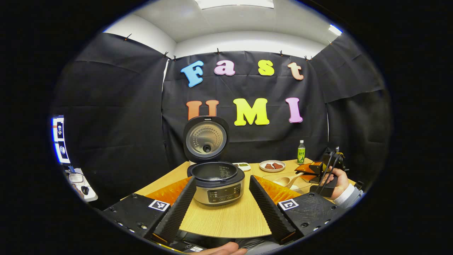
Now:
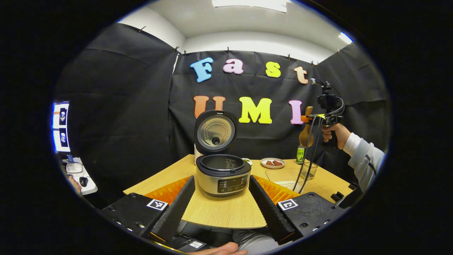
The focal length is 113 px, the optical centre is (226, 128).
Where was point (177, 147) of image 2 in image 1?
[174, 154]
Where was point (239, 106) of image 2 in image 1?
[233, 109]
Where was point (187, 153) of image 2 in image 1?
[184, 160]
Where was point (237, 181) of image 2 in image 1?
[229, 190]
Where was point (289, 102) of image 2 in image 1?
[286, 100]
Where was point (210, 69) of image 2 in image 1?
[201, 73]
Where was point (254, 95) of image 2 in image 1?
[248, 95]
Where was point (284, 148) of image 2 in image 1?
[284, 149]
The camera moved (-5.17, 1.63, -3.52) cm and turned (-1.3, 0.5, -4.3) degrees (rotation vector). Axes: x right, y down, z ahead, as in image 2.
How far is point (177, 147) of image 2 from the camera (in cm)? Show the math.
In image 1: (174, 154)
Lens distortion: too large to triangulate
Estimated depth ~ 108.3 cm
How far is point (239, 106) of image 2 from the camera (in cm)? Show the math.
In image 1: (233, 109)
Lens distortion: small
Corrected for the turn = (233, 109) rotated by (1.3, -0.5, 4.3) degrees = (234, 107)
Disparity in x = 234 - 239 = -5 px, too small to triangulate
Estimated depth ~ 111.7 cm
